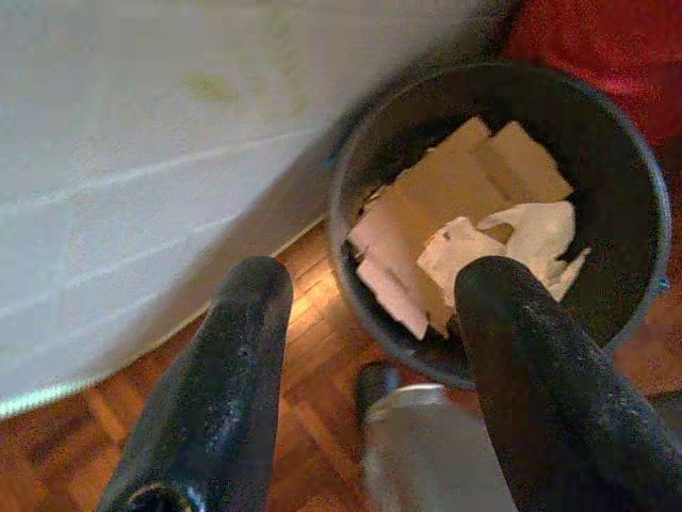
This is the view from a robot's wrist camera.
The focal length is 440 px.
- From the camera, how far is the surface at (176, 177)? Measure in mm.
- 296 millimeters
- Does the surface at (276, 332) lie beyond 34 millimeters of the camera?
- Yes
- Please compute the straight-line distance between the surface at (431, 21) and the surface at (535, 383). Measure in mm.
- 342 millimeters
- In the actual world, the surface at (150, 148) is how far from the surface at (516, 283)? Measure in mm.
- 232 millimeters
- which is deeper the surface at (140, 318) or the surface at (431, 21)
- The surface at (140, 318)
